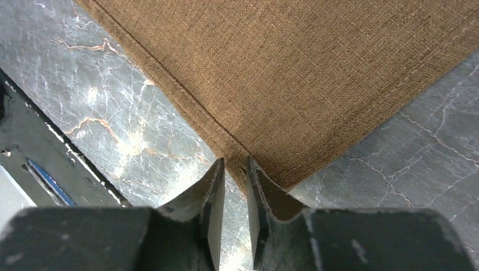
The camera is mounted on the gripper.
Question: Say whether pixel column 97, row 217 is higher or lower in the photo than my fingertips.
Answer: lower

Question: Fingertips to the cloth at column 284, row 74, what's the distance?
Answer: 5.9 cm

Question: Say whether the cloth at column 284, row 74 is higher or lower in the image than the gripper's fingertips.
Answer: higher

